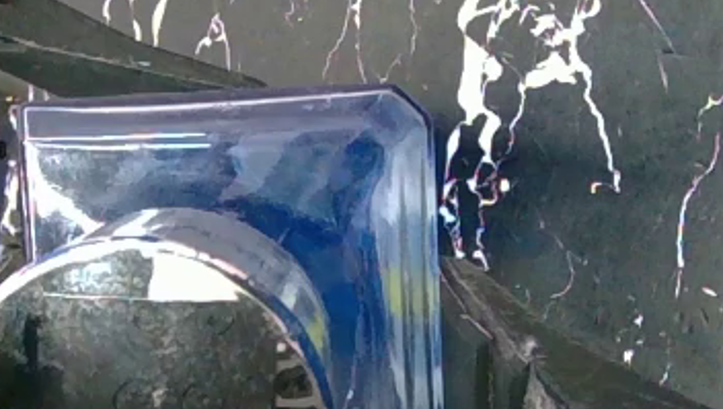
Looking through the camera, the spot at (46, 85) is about 24.7 cm away.
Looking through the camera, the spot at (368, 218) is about 11.9 cm away.
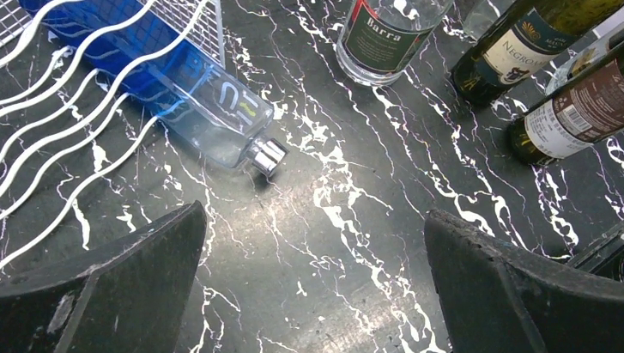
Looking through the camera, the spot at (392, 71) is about 42.7 cm away.
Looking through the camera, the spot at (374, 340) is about 37.5 cm away.
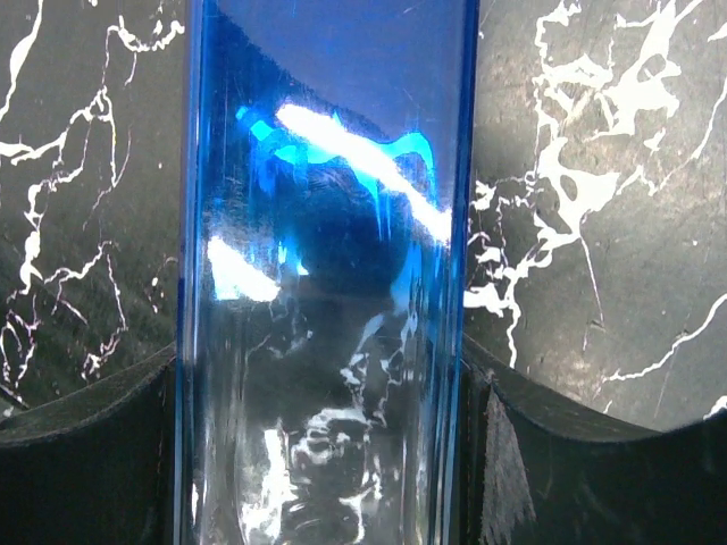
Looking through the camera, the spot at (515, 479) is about 7.6 cm away.
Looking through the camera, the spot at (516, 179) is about 17.5 cm away.
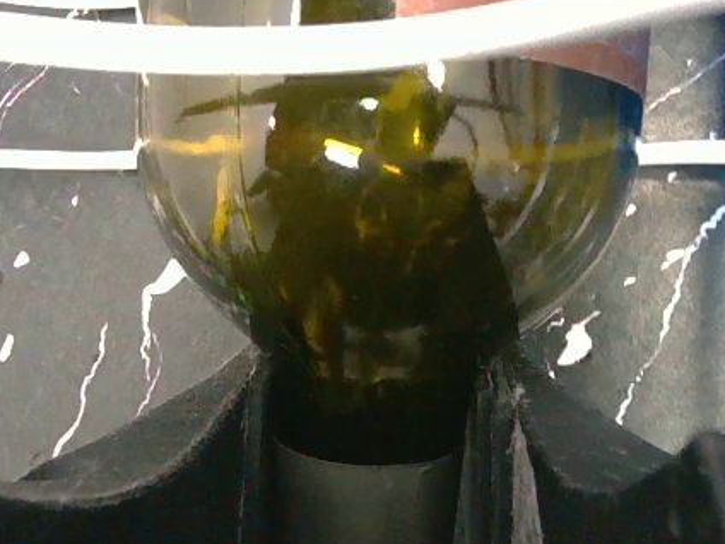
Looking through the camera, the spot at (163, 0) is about 10.1 cm away.
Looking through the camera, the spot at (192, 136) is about 9.9 cm away.
